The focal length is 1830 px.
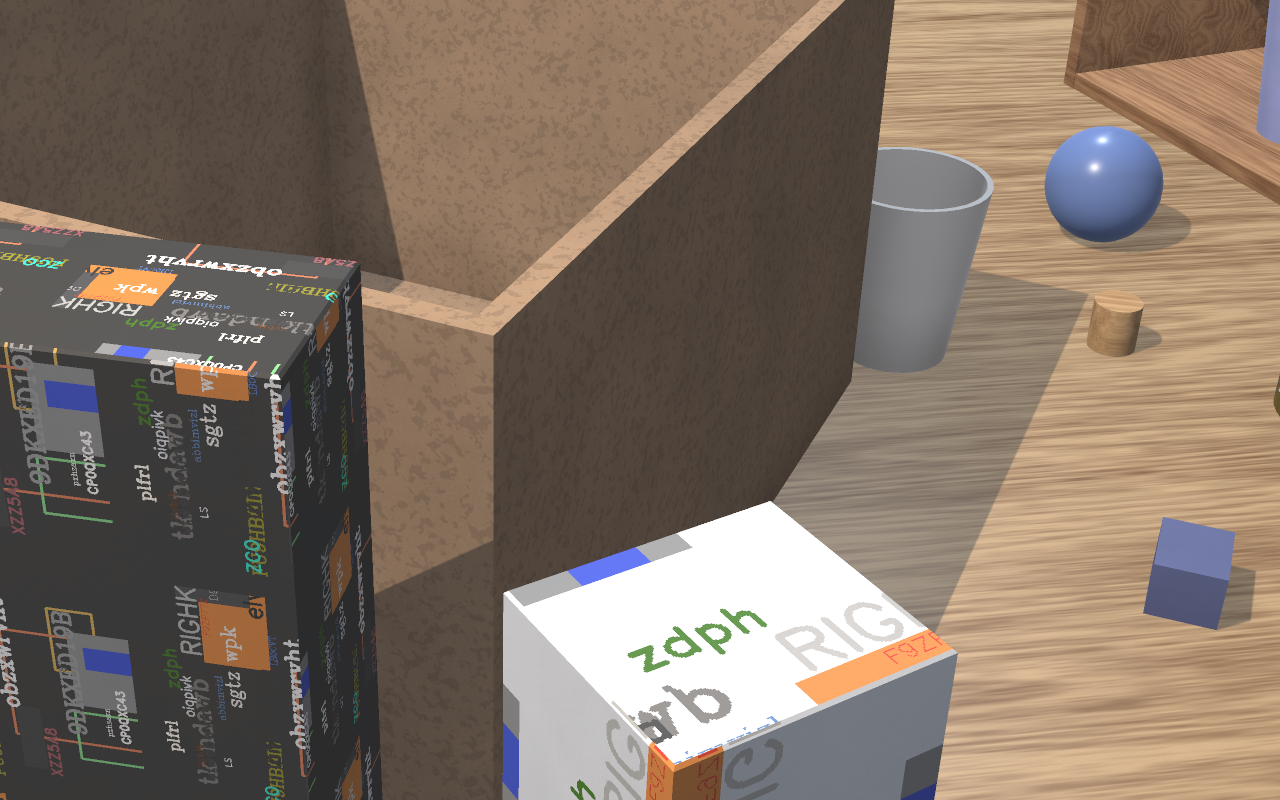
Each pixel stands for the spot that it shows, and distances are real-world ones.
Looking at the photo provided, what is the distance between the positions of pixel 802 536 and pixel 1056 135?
866 millimetres

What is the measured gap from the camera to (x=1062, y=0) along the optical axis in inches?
57.41

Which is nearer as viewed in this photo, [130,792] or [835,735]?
[835,735]

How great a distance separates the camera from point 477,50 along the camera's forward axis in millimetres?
899

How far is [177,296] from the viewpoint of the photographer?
1.392 ft

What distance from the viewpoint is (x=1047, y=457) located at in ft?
2.816

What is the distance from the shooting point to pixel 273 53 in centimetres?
89.0

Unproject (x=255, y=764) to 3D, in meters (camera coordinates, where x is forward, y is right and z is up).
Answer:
(0.453, -0.095, -0.090)

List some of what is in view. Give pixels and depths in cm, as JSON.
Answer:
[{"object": "cup", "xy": [918, 256], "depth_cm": 88.0}, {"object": "ball", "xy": [1103, 184], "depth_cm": 102.4}]

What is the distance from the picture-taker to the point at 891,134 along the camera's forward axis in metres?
1.198

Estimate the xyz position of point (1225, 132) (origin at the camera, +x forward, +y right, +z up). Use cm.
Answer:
(119.6, 38.3, 17.5)

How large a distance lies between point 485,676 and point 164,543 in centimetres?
14.2

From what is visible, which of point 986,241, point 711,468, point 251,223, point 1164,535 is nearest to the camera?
point 711,468

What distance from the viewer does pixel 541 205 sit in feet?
3.038

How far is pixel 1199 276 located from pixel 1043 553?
1.026 ft

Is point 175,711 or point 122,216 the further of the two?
point 122,216

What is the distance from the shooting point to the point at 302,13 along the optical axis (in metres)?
0.906

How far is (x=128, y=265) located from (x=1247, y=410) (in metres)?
0.632
